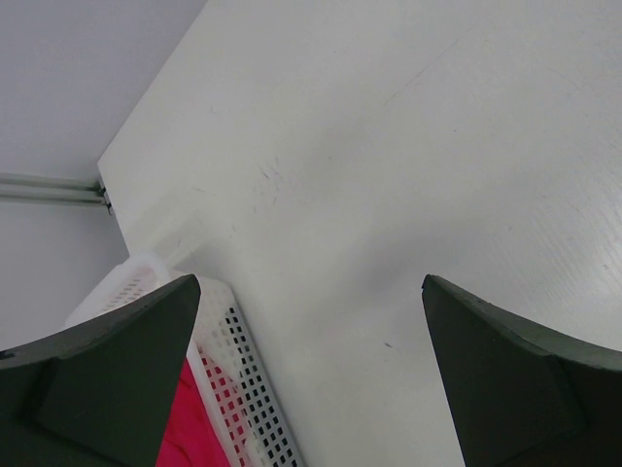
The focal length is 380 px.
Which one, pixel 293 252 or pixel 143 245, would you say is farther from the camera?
pixel 143 245

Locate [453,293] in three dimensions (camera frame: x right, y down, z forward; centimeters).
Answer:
(4.4, 1.7, 12.0)

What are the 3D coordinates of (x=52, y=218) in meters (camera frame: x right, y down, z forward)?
(-0.388, -0.032, 0.563)

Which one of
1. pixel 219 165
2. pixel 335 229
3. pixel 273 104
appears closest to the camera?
pixel 335 229

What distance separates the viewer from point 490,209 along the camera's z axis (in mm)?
275

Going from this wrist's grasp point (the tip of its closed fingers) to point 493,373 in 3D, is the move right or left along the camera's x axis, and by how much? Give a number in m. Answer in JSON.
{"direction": "right", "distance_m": 0.045}

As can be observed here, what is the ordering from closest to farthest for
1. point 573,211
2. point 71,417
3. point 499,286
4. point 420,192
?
point 71,417 → point 573,211 → point 499,286 → point 420,192

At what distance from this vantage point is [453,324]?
11.8 cm

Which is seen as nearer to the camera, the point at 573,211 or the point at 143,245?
the point at 573,211

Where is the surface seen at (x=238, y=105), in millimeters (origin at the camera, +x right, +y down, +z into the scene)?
(-81, -146, 415)

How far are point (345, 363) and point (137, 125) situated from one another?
42.2cm

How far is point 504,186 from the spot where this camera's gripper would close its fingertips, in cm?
19.1

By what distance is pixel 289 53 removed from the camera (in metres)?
0.376

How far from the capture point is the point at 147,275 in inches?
14.20

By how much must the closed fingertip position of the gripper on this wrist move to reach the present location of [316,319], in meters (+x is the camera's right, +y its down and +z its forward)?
(0.005, 0.059, 0.213)

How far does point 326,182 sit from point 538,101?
17.7cm

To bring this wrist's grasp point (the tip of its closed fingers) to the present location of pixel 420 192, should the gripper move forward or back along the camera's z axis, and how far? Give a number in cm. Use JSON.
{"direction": "forward", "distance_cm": 15.5}

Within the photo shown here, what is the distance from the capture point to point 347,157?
341 mm

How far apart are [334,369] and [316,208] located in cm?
15.0

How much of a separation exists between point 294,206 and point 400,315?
0.144m

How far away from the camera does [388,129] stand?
1.046 feet

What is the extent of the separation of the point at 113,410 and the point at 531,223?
267 mm

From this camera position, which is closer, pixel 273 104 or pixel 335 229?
pixel 335 229

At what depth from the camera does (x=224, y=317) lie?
1.231 feet

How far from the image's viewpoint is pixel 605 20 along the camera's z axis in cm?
23.6

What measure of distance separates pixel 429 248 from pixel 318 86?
0.183 m

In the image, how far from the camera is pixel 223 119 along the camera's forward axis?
1.407 feet
